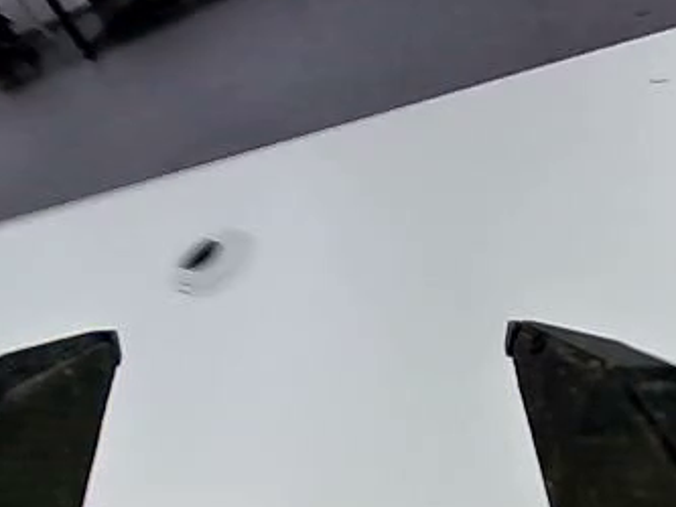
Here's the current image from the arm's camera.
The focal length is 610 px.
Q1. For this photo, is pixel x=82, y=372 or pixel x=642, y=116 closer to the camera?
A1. Pixel x=82, y=372, I think.

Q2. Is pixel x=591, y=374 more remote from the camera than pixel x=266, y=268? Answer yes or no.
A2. no

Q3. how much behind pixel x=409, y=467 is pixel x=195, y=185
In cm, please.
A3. Approximately 23.5 cm.

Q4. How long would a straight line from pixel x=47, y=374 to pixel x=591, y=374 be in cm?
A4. My estimate is 6.8 cm.

